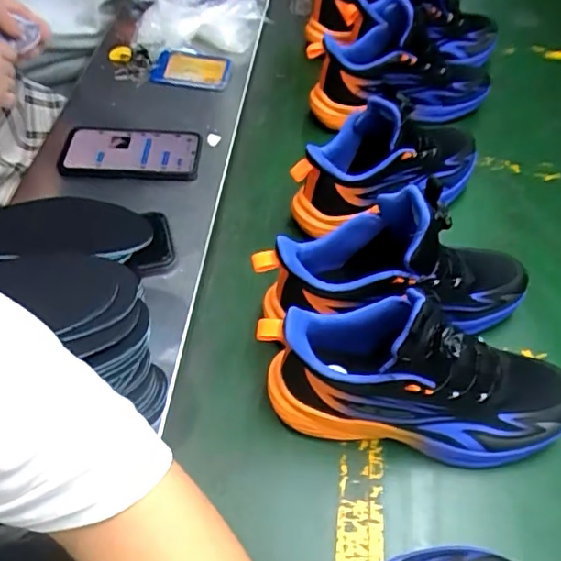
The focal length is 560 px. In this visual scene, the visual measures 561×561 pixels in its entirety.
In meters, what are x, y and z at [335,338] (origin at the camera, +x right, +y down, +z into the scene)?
(0.049, 0.051, 0.494)

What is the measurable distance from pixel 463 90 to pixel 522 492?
55.6 centimetres

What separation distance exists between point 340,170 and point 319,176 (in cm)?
2.3

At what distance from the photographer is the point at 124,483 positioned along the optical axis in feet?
0.810

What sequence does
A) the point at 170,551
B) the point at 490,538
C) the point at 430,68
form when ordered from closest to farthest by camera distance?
the point at 170,551 < the point at 490,538 < the point at 430,68

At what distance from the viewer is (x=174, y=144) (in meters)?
0.717

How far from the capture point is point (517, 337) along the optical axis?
0.581 m

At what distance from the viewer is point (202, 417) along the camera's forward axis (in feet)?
1.707

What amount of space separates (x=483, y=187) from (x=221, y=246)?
0.359 metres

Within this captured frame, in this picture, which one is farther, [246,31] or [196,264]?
[246,31]

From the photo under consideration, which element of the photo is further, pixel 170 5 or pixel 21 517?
pixel 170 5

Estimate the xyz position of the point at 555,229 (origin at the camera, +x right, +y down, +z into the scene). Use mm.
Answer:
(347, -64, 704)

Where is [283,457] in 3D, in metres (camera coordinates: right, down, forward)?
(0.003, 0.158, 0.499)

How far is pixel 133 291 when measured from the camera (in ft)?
1.498

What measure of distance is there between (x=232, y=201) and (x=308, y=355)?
0.988 feet

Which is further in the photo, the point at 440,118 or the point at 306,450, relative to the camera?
the point at 440,118

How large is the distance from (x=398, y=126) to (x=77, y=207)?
1.077 feet

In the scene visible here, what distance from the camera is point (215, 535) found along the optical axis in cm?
26.4

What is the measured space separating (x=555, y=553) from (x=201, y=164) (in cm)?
55.7

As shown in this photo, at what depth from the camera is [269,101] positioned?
808 millimetres

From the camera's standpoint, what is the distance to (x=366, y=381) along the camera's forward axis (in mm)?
440

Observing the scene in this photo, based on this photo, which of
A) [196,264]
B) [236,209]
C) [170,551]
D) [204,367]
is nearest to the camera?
[170,551]

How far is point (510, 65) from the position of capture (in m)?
0.936
